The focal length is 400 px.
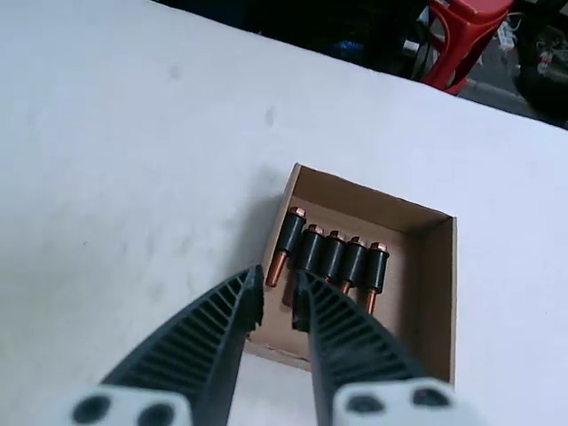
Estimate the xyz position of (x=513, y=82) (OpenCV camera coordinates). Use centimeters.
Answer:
(110.7, -65.9, 201.5)

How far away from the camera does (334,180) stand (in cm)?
34.3

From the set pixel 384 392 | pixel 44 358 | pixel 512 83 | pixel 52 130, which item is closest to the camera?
pixel 384 392

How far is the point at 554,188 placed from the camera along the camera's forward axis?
1.525 feet

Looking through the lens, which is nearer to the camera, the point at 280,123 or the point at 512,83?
the point at 280,123

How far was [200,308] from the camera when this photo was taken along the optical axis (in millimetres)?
108

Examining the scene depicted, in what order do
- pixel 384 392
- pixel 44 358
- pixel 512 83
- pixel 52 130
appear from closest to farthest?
pixel 384 392 < pixel 44 358 < pixel 52 130 < pixel 512 83

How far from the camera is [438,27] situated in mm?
1286

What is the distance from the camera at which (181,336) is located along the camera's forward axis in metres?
0.10

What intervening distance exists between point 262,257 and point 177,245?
71 mm

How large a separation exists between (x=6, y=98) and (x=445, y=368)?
0.44 metres

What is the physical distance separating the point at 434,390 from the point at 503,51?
8.143 feet

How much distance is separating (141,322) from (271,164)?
0.18 metres

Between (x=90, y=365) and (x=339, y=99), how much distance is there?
1.153 feet

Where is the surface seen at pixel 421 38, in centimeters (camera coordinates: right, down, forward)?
(24.4, -33.2, 76.4)

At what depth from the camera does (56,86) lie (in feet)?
1.26

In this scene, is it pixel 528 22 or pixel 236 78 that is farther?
pixel 528 22

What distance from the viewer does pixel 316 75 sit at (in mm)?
466

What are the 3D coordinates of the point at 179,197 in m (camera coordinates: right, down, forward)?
(-0.100, -0.014, 0.355)

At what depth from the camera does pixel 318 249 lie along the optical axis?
0.34 metres

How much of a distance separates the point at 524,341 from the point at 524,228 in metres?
0.12

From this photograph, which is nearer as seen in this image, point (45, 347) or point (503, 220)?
point (45, 347)

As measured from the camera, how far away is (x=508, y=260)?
15.87 inches
